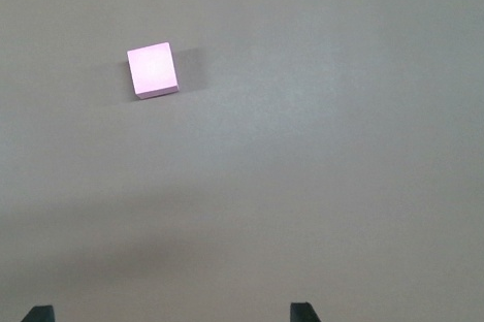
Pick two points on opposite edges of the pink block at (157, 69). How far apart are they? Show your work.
Physical span: about 5.9 cm
Edge pixels: (132, 75), (174, 66)
Span in pixels = sqrt((174 - 132)^2 + (75 - 66)^2) = 43 px
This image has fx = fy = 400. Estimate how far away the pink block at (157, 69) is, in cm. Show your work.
Depth = focal length * physical span / span in pixels = 400 * 5.9 / 43 = 54.9 cm
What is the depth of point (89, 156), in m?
0.624
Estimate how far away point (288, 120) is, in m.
0.618
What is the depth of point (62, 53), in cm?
61.3
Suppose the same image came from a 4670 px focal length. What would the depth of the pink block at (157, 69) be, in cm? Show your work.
Depth = focal length * physical span / span in pixels = 4670 * 5.9 / 43 = 640.8 cm
